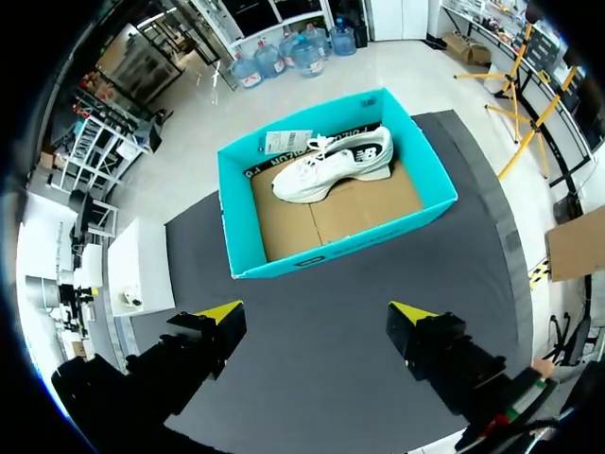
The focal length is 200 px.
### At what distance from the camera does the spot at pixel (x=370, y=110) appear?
39.2 centimetres

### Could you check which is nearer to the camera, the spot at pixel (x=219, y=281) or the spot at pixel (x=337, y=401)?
the spot at pixel (x=337, y=401)

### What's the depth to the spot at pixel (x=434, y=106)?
126.1 centimetres

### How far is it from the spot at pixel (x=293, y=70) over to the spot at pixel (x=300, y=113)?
210.0 centimetres

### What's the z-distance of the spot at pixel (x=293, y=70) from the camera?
169.6 centimetres

